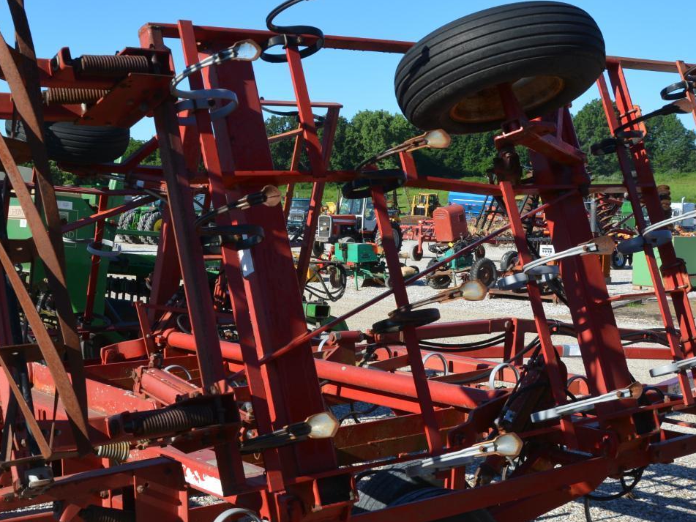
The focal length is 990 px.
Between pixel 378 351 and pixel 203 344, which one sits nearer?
pixel 203 344

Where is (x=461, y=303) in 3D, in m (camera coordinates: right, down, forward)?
(2.46, 0.91, 21.86)

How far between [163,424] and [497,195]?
7.62ft

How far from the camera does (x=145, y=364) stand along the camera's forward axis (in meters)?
5.91

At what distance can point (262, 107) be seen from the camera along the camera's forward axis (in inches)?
164

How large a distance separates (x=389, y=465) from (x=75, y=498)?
1.30 m

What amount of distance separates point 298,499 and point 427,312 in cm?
84

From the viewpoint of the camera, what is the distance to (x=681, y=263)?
5.60 metres

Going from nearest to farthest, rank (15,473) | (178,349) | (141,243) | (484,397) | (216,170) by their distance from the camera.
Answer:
(15,473)
(216,170)
(484,397)
(178,349)
(141,243)

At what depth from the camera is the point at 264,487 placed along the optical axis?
3.63 m

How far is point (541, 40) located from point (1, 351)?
2348mm

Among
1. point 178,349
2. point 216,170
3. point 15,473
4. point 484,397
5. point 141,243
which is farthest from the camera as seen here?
point 141,243

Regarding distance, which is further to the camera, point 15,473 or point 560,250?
point 560,250

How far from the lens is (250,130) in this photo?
12.8 ft

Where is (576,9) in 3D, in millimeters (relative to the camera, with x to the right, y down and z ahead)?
(918, -1015, 4009)

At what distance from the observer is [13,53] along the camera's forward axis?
9.19 ft

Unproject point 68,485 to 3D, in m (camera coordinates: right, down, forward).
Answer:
(-0.96, 0.77, 3.37)

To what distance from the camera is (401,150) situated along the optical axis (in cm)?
406

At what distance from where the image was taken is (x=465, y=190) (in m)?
4.93

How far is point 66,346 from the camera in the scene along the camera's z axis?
8.95 ft

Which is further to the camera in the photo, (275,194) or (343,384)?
(343,384)

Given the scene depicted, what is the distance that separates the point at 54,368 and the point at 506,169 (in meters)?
2.55

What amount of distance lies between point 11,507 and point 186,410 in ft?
2.11
